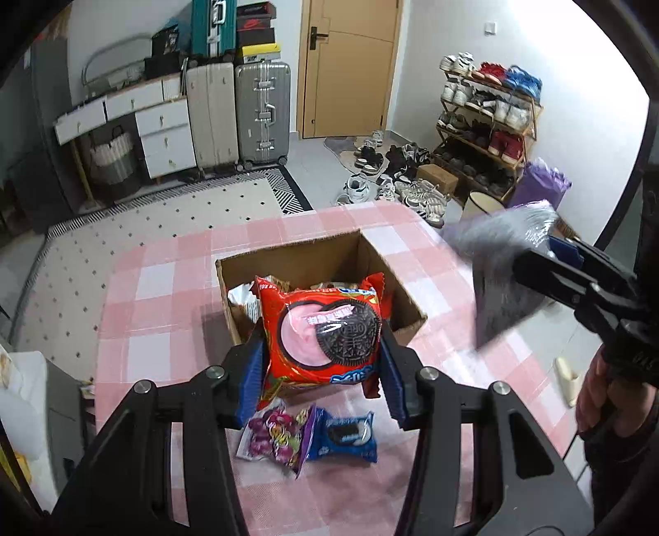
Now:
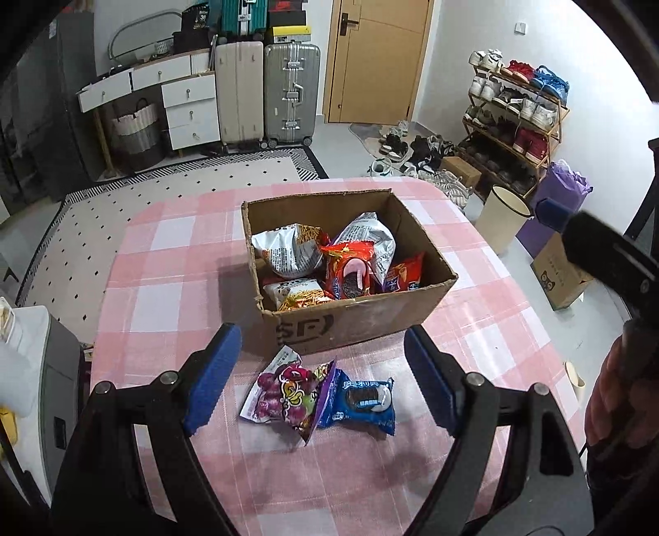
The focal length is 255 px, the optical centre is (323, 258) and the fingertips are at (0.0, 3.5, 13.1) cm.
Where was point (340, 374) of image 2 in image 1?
[322, 413]
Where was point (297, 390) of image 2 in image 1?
[283, 432]
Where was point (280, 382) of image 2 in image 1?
[268, 426]
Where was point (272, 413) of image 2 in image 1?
[264, 453]
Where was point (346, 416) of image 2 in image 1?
[330, 450]
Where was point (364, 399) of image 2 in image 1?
[346, 435]
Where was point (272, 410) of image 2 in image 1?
[264, 450]
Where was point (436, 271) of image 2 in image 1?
[405, 310]
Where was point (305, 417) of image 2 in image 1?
[293, 455]
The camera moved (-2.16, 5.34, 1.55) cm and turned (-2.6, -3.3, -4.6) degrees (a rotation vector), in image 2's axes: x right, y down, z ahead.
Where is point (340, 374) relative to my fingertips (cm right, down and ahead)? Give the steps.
Match in image 1: (322, 413)
Lens distortion: too large to triangulate
Depth: about 30.8 cm
Right of the camera: about 2.2 cm
Down from the camera: about 15.1 cm
From the fingertips = (right, down, depth) - fingertips = (2.2, 15.1, 30.8) - (0.0, 3.5, 13.1) = (2.2, 11.6, 17.7) cm
If I closed now, would that point be between the fingertips? no
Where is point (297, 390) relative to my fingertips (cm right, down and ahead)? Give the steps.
Match in image 1: (283, 432)
Lens distortion: too large to triangulate
Depth: about 25.8 cm
Right of the camera: about -2.9 cm
Down from the camera: about 14.8 cm
From the fingertips = (right, down, depth) - fingertips = (-2.9, 14.8, 25.8) - (0.0, 3.5, 13.1) = (-2.9, 11.3, 12.7) cm
If I closed now, would that point be between the fingertips? no
